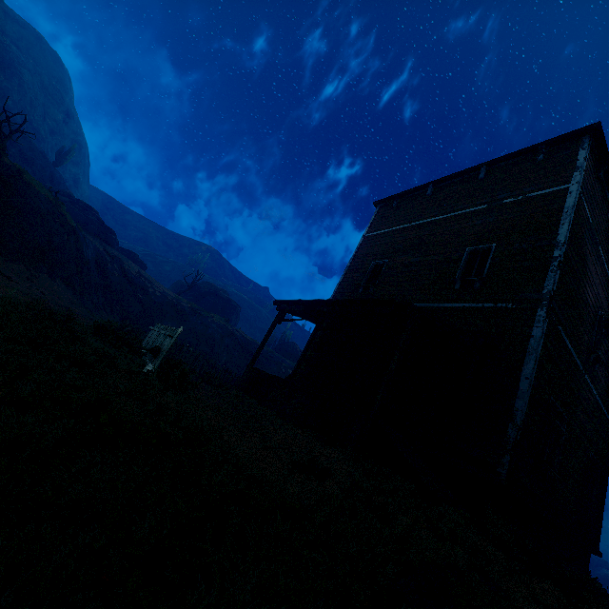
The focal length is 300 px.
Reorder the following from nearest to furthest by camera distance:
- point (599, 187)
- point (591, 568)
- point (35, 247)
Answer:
point (599, 187) → point (35, 247) → point (591, 568)

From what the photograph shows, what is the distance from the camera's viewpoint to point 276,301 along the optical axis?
11977 mm

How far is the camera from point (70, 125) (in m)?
54.5

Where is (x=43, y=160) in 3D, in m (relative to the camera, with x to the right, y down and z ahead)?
(-29.89, -16.50, 34.84)

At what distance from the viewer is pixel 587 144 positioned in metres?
8.81

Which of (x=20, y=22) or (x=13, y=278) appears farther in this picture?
(x=20, y=22)

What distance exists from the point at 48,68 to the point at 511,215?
258 ft

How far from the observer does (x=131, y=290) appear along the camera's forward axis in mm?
26234

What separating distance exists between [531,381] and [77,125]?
7761 centimetres

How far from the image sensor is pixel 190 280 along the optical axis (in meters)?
64.1

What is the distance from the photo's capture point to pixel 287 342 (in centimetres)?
4116

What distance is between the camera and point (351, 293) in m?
12.8

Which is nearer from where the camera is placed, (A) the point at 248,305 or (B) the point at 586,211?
(B) the point at 586,211

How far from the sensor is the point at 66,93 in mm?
57281

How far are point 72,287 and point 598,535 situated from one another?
933 inches

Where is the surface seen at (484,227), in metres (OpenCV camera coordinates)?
(5.76, -2.45, 9.73)

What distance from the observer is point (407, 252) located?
38.6 feet

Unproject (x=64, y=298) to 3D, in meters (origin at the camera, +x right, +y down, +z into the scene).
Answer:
(-10.77, -0.28, 13.65)

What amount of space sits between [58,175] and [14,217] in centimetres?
3154

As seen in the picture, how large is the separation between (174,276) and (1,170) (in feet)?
168

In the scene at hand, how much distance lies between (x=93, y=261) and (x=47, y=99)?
157ft

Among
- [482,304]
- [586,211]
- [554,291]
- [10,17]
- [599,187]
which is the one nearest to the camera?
[554,291]

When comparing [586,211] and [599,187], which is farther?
[599,187]
